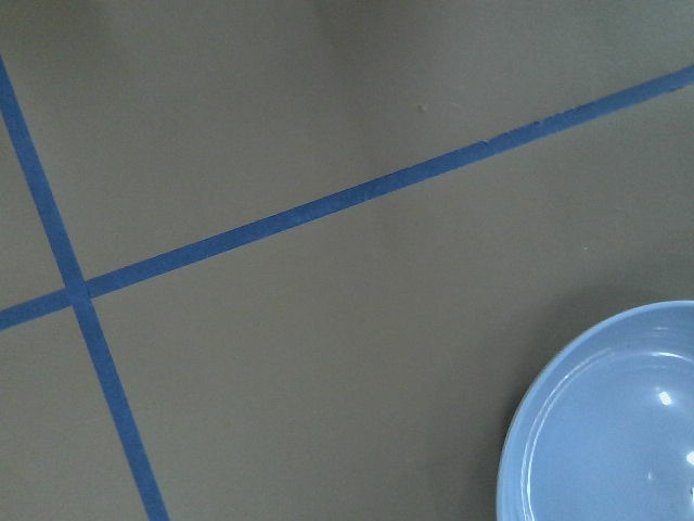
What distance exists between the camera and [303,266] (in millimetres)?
273

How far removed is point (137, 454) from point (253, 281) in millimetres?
109

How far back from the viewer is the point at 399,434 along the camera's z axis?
276 millimetres

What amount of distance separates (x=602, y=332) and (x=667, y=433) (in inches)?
3.00

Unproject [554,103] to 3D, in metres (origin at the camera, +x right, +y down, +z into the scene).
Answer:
(0.117, -0.090, 0.284)

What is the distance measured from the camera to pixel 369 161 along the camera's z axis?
27.6 centimetres

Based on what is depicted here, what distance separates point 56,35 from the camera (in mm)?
263

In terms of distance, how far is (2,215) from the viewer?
26.0cm

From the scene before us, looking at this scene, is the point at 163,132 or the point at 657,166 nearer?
the point at 163,132

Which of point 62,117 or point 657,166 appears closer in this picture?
point 62,117

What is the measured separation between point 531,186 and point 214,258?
0.591 ft

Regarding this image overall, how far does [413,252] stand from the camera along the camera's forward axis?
27.8cm

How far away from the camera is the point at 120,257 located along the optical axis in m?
0.265

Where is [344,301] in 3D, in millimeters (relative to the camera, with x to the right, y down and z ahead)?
(-1, 21, 274)

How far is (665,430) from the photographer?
27.5cm

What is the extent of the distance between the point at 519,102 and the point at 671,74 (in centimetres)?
9.4

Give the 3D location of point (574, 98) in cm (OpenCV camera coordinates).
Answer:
(12.9, -9.3, 28.6)

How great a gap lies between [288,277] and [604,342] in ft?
0.559

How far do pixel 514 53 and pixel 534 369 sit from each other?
0.178m

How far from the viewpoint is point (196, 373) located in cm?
26.8
